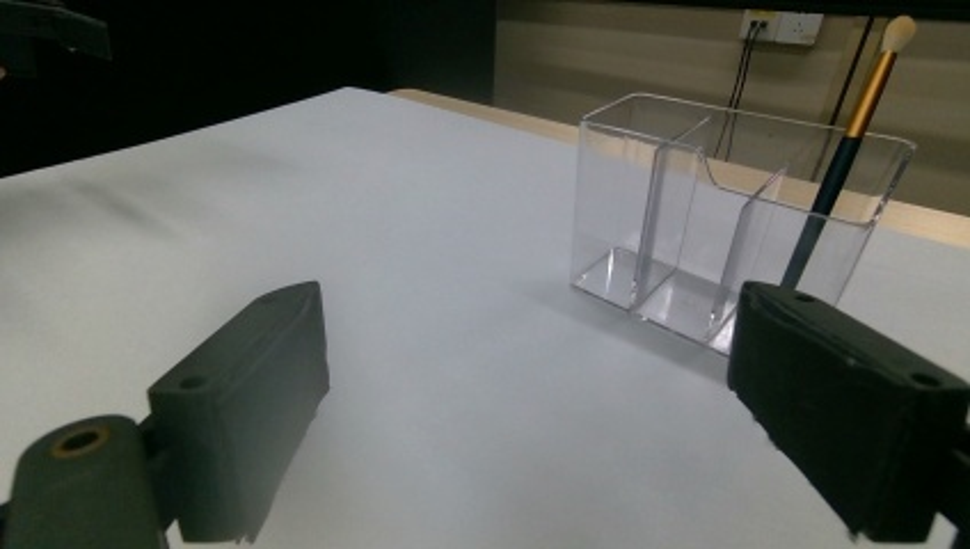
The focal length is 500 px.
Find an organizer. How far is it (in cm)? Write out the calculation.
Pixel: (698, 174)
Opposite edges: (576, 204), (858, 254)
Span in pixels = √((858 − 576)² + (254 − 204)²) = 286 px
Actual span ≈ 12.3 cm
Distance = focal length × actual span / span in pixels = 500 × 12.3 / 286 = 21.5 cm
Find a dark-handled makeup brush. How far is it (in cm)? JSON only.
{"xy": [900, 28], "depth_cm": 19.9}
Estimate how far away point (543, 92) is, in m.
1.782
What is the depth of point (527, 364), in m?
0.244
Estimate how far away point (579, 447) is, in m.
0.204
